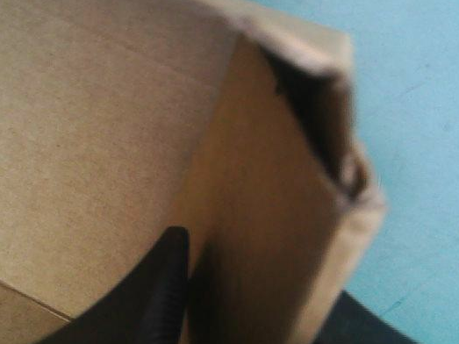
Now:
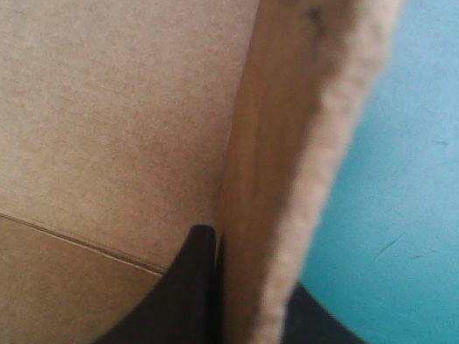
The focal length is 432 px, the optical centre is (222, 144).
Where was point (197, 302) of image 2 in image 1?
on the gripper
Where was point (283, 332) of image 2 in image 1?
on the gripper
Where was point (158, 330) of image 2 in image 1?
on the gripper
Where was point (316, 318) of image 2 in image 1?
on the gripper
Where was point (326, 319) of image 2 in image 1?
on the gripper
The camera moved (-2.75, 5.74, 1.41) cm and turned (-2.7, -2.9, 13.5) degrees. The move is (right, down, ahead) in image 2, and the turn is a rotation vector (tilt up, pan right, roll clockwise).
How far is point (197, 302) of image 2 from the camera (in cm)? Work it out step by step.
Same point in image 1: it moves with the camera, so can't triangulate
Depth ≈ 8.1 cm
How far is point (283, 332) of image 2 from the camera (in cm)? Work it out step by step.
Same point in image 1: it moves with the camera, so can't triangulate
Depth ≈ 7.2 cm
